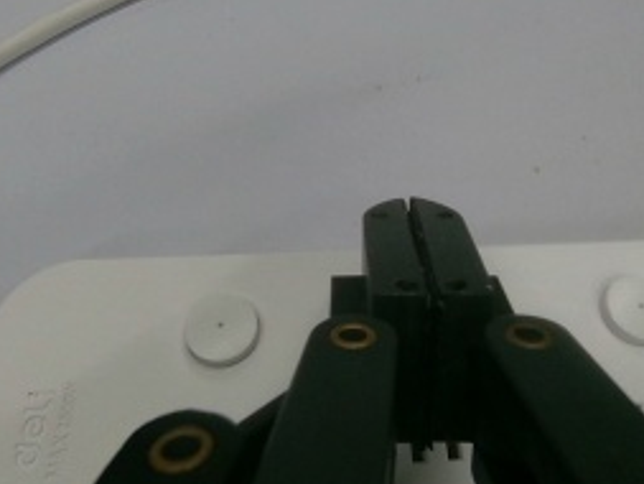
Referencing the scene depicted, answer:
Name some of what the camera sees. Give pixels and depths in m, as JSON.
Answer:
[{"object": "round buttons", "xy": [222, 329], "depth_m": 0.107}]

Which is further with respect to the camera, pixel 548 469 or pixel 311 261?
pixel 311 261

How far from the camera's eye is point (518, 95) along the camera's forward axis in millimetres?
180

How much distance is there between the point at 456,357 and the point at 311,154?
4.08 inches

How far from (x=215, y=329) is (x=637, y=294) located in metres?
0.09

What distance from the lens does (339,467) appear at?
53 mm

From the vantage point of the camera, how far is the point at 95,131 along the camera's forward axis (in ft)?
0.57

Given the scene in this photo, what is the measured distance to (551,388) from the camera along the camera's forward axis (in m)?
0.06

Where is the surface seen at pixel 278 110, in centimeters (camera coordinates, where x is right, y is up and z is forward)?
(-1.4, 4.2, 17.8)

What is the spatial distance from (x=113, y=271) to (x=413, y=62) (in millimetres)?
124

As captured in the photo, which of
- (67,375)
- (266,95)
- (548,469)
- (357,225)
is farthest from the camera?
(266,95)

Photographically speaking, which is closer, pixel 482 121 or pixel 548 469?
pixel 548 469

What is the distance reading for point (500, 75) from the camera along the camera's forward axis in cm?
18.5

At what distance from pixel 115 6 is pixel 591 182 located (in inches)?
6.92

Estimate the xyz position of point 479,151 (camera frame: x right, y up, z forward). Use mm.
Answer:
(49, 28, 169)

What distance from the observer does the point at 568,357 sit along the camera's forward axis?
6.7 centimetres

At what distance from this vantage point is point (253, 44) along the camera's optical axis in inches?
7.60

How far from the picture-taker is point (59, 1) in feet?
0.67
